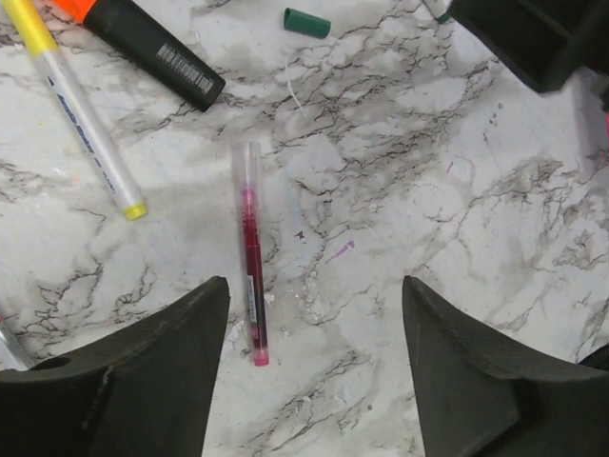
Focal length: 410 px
Operator: How far does the hand need to go straight ahead to be even with the red pen? No need to be exact.
Robot: 8 cm
Operator: Could you tell me how far to the left or right the black highlighter is from the fingers? No need to be exact.
Robot: left 9 cm
Operator: Along the approach axis only, how far from the fingertips to the black highlighter? No need to be exact.
Robot: 14 cm
